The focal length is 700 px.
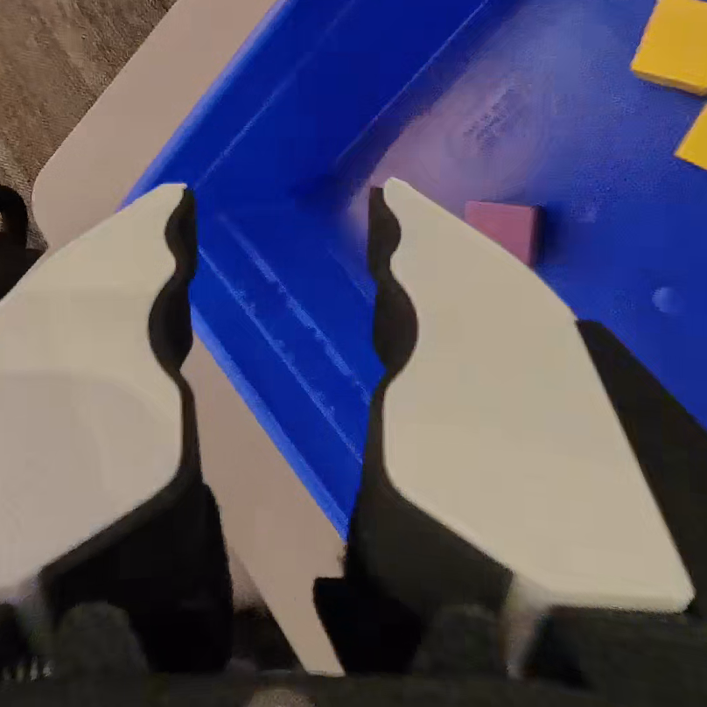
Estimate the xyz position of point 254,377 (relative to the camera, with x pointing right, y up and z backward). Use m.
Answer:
(-0.034, -0.006, -0.238)

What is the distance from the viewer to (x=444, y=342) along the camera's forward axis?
90 millimetres

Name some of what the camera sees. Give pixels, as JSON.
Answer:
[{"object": "purple cube", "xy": [504, 227]}]

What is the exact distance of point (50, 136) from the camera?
1.274 meters

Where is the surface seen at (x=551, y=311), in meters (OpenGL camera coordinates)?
(0.026, 0.007, -0.097)

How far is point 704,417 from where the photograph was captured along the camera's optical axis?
0.276 metres

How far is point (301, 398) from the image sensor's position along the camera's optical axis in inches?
9.78

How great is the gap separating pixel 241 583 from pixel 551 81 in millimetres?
301

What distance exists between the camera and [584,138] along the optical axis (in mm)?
266

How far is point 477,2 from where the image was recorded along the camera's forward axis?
26.3cm

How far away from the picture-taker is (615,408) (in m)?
0.085

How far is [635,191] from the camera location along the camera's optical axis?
0.264 metres
